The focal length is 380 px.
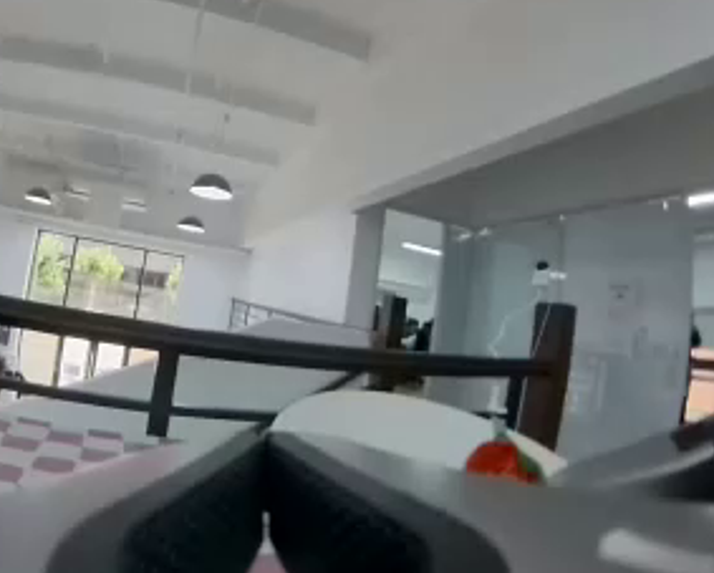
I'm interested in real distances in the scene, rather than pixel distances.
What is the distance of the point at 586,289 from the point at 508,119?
224.2 centimetres

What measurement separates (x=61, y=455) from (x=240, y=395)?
188.3 centimetres

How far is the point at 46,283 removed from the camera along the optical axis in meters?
4.462

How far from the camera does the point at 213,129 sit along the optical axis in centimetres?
475.3

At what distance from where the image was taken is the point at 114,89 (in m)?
3.622

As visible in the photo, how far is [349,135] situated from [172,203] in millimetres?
3296

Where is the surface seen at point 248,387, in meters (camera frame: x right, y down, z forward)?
(-0.706, 0.695, 2.478)

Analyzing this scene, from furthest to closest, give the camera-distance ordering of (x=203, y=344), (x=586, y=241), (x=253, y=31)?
(x=586, y=241) > (x=253, y=31) > (x=203, y=344)

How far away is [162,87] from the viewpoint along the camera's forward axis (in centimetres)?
361.0

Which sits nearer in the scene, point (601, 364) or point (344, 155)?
point (601, 364)

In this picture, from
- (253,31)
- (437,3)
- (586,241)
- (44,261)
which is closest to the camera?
(437,3)

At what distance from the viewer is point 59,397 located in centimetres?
79.2

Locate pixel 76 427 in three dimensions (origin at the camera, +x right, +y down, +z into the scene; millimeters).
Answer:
(-650, 367, 739)

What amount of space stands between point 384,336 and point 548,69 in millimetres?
2023

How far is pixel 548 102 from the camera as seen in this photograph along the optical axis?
180.1 centimetres

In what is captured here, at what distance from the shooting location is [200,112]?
4.271 m

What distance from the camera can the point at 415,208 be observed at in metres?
4.301

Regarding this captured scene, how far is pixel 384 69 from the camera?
327.0 cm

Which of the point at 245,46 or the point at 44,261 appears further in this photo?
the point at 44,261

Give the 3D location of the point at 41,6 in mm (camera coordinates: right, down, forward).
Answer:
(-2918, -2751, 2273)

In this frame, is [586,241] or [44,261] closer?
[586,241]

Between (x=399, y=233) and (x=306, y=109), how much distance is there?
195.2 centimetres

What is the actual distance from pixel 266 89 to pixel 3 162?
4441mm
